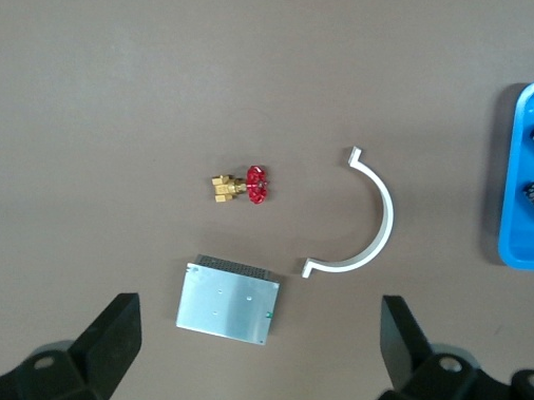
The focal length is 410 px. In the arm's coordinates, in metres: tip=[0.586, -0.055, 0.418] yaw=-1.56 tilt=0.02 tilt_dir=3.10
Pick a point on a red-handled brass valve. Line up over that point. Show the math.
Red-handled brass valve: pixel (230, 187)
Where the gripper would land: (279, 175)
Error right in the picture: about -0.067 m
Error up in the picture: about -0.012 m
Picture right, in the arm's axes = (cos(yaw), sin(yaw)) = (cos(-1.56), sin(-1.56)) = (0.011, -1.000)
Picture up, in the arm's axes = (-sin(yaw), cos(yaw)) = (1.000, 0.011)
Move = error right * picture right + error up * picture up = -0.067 * (0.011, -1.000) + (-0.012) * (1.000, 0.011) = (-0.013, 0.067) m
Goal = tip + move = (0.586, -0.055) + (-0.013, 0.067) = (0.573, 0.012) m
Distance to move = sqrt((-0.013)^2 + 0.067^2) = 0.068 m
Already lined up (within 0.02 m)? 0.068 >= 0.02, so no
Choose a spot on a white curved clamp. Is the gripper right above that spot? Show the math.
White curved clamp: pixel (370, 252)
Where the gripper would land: (279, 175)
Error right in the picture: about 0.126 m
Error up in the picture: about -0.109 m
Picture right, in the arm's axes = (cos(yaw), sin(yaw)) = (cos(-1.56), sin(-1.56)) = (0.011, -1.000)
Picture up, in the arm's axes = (-sin(yaw), cos(yaw)) = (1.000, 0.011)
Move = error right * picture right + error up * picture up = 0.126 * (0.011, -1.000) + (-0.109) * (1.000, 0.011) = (-0.108, -0.127) m
Goal = tip + move = (0.586, -0.055) + (-0.108, -0.127) = (0.478, -0.182) m
Distance to move = sqrt((-0.108)^2 + (-0.127)^2) = 0.167 m
Lined up (within 0.02 m)? 0.167 >= 0.02, so no
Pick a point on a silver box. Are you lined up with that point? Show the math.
Silver box: pixel (227, 301)
Where the gripper would land: (279, 175)
Error right in the picture: about -0.077 m
Error up in the picture: about -0.172 m
Picture right, in the arm's axes = (cos(yaw), sin(yaw)) = (cos(-1.56), sin(-1.56)) = (0.011, -1.000)
Picture up, in the arm's axes = (-sin(yaw), cos(yaw)) = (1.000, 0.011)
Move = error right * picture right + error up * picture up = -0.077 * (0.011, -1.000) + (-0.172) * (1.000, 0.011) = (-0.173, 0.075) m
Goal = tip + move = (0.586, -0.055) + (-0.173, 0.075) = (0.413, 0.020) m
Distance to move = sqrt((-0.173)^2 + 0.075^2) = 0.189 m
Lined up (within 0.02 m)? 0.189 >= 0.02, so no
